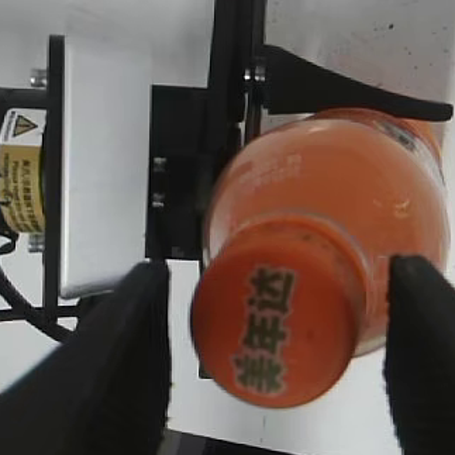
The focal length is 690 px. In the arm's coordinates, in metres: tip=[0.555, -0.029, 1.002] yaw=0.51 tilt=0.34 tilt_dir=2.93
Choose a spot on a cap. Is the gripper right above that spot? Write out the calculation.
Cap: at (276, 323)
Spot straight below the gripper: (279, 310)
Offset right in the image ≈ 0.002 m
Offset up in the image ≈ 0.003 m
Image right, in the arm's axes = (cos(yaw), sin(yaw)) = (cos(0.51), sin(0.51)) = (0.873, 0.488)
Image up, in the arm's axes = (-sin(yaw), cos(yaw)) = (-0.488, 0.873)
Move = offset right * image right + offset up * image up = 0.002 * (0.873, 0.488) + 0.003 * (-0.488, 0.873) = (0.000, 0.004) m
Target = tip + move = (0.555, -0.029) + (0.000, 0.004) = (0.555, -0.025) m
Length of the move = sqrt(0.000^2 + 0.004^2) = 0.004 m
Lined up (within 0.02 m)? 0.004 < 0.02, so yes
